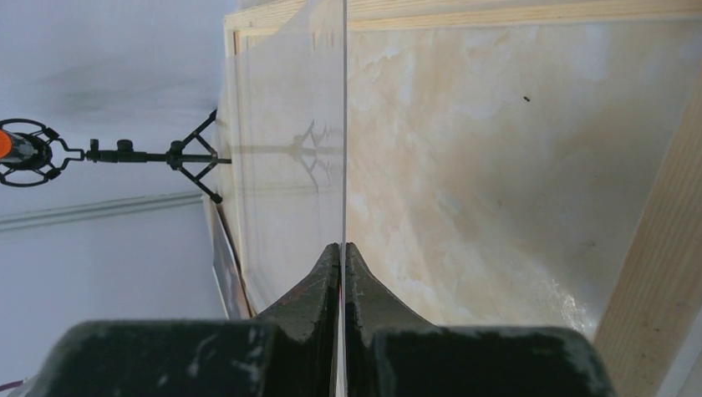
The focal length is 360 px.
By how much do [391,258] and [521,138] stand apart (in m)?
0.107

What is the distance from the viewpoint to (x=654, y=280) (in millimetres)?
96

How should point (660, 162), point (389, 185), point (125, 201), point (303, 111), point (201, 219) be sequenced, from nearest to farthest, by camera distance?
point (660, 162) → point (389, 185) → point (303, 111) → point (125, 201) → point (201, 219)

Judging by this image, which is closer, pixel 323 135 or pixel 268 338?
pixel 268 338

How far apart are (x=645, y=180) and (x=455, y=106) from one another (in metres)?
0.073

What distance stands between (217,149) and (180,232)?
0.444 meters

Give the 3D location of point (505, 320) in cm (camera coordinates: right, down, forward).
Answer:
(6.1, 4.8, 14.2)

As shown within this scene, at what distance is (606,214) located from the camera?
0.104m

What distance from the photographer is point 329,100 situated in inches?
9.87

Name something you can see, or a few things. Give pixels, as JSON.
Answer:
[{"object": "thin clear pane", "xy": [286, 165]}]

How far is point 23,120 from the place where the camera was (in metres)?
0.502

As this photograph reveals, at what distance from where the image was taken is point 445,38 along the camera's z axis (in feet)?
0.488

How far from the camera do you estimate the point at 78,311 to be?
0.839m

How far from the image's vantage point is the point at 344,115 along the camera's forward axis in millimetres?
224

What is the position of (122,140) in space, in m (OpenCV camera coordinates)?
(-0.353, -0.089, 0.555)

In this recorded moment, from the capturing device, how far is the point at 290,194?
14.03 inches

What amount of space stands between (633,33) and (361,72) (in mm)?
136

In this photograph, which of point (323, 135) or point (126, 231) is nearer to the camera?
point (323, 135)
